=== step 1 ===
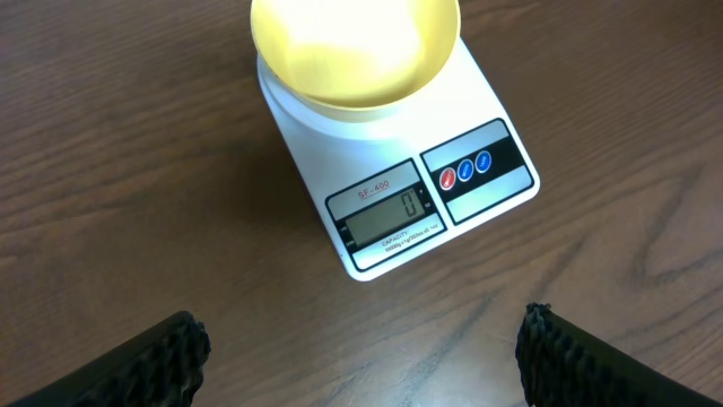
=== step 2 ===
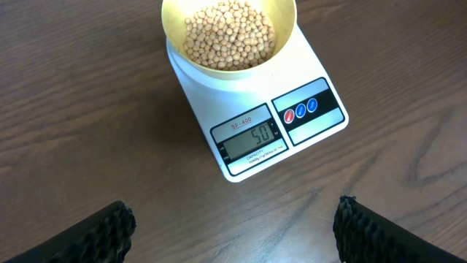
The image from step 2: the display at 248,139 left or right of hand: right
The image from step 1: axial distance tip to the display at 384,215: 14.9 centimetres
